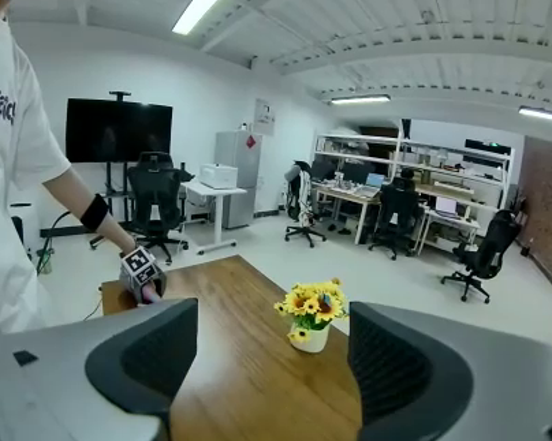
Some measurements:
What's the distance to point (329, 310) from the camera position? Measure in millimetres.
475

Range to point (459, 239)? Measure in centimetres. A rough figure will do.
268

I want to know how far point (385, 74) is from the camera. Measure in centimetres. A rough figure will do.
260

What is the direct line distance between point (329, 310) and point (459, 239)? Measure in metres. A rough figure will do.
3.59

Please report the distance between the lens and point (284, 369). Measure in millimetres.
453

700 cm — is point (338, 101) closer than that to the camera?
yep

